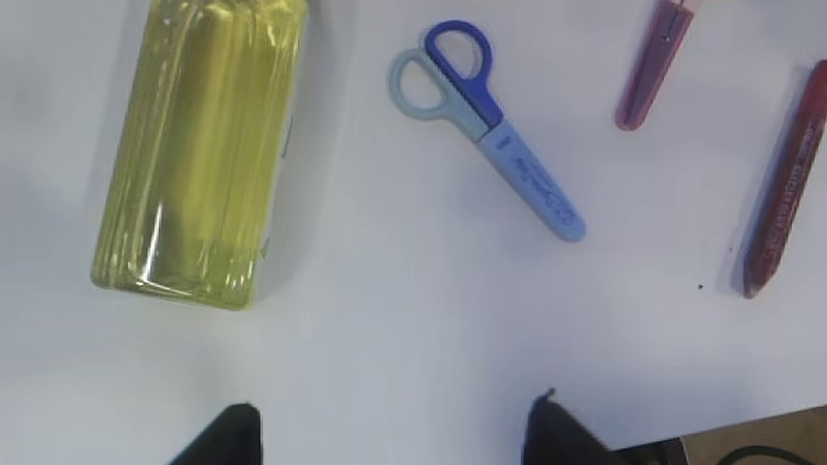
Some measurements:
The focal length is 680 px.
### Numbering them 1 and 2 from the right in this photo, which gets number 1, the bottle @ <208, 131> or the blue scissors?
The blue scissors

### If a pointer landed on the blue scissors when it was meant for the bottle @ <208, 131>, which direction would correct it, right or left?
Left

